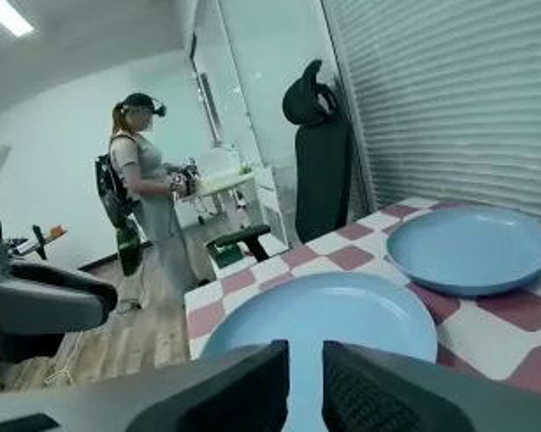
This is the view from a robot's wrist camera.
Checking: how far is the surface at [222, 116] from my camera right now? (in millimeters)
about 2542 millimeters

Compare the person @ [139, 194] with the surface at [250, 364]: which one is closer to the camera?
the surface at [250, 364]

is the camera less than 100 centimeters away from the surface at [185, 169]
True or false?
false

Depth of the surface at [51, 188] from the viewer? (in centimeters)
about 312.4 centimeters

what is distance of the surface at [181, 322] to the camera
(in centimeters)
about 176.2 centimeters

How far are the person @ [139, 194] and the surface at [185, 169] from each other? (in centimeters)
about 39.0 centimeters

